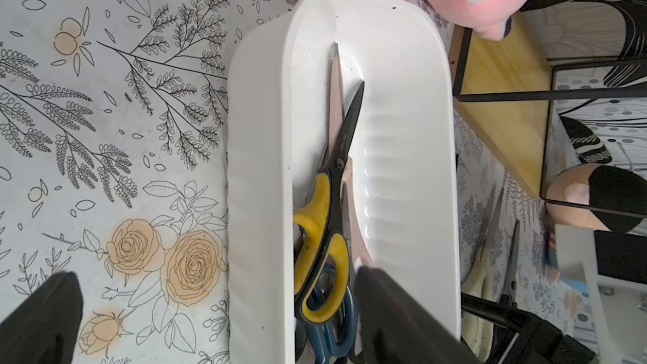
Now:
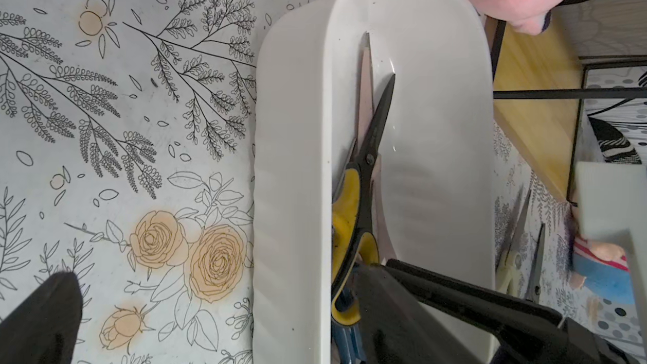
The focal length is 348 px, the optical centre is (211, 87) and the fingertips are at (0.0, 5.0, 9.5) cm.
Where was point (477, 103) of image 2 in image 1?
[439, 108]
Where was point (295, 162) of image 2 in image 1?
[260, 169]
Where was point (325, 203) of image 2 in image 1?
[286, 206]
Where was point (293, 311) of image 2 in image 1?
[263, 310]
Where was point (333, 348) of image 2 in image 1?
[304, 345]
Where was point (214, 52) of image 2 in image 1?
[187, 67]
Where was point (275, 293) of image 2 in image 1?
[247, 295]
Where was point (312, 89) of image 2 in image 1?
[272, 101]
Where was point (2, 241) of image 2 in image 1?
out of view
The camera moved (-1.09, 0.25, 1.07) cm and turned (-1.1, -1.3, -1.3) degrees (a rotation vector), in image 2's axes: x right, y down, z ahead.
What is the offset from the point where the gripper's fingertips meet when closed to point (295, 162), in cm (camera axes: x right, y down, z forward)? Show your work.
Match in image 1: (260, 169)
Lens distortion: small
With the camera's turn undone = (260, 169) rotated by (1.1, 1.3, 1.3) degrees = (266, 163)
Disparity in x = 266 - 295 = -29 px
Pixels from centre = 266 - 211 = 55 px
Depth = (focal length * move right - pixels from centre * move ahead) / disparity = (348 * (-1.09) - 55 * 1.07) / (-29) = (-379.32 - 58.85) / (-29) = -438.17 / (-29) = 15.1 cm
Right of the camera: about 3.6 cm
Down from the camera: about 3.0 cm
Offset = (right, down, depth) - fingertips = (3.6, 3.0, 15.1) - (0.0, 5.0, 9.5) = (3.6, -2.0, 5.6) cm
Between the fingers? no
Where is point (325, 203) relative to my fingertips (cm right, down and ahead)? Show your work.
Match in image 1: (286, 206)
Lens distortion: small
With the camera's turn undone = (286, 206) rotated by (1.1, 1.3, 1.3) degrees = (291, 201)
Disparity in x = 291 - 325 = -34 px
Pixels from centre = 291 - 211 = 80 px
Depth = (focal length * move right - pixels from centre * move ahead) / disparity = (348 * (-1.09) - 80 * 1.07) / (-34) = (-379.32 - 85.6) / (-34) = -464.92 / (-34) = 13.7 cm
Right of the camera: about 4.5 cm
Down from the camera: about 4.3 cm
Offset = (right, down, depth) - fingertips = (4.5, 4.3, 13.7) - (0.0, 5.0, 9.5) = (4.5, -0.7, 4.2) cm
Between the fingers? no
